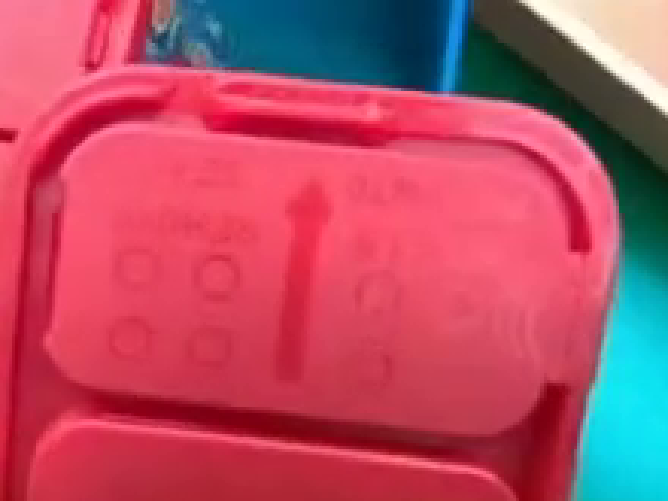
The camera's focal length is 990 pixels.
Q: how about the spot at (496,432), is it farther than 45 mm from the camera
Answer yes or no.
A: Yes.
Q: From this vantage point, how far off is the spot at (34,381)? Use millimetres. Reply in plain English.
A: Around 76 mm.
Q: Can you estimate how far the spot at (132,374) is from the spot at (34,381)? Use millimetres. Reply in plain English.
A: I get 8 mm.
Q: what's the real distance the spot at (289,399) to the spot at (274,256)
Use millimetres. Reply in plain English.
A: roughly 11 mm
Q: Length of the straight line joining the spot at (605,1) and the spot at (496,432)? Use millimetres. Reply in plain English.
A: It comes to 174 mm.
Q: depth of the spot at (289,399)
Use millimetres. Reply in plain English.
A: The depth is 76 mm.
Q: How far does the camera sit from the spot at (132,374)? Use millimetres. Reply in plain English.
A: 75 mm or so.
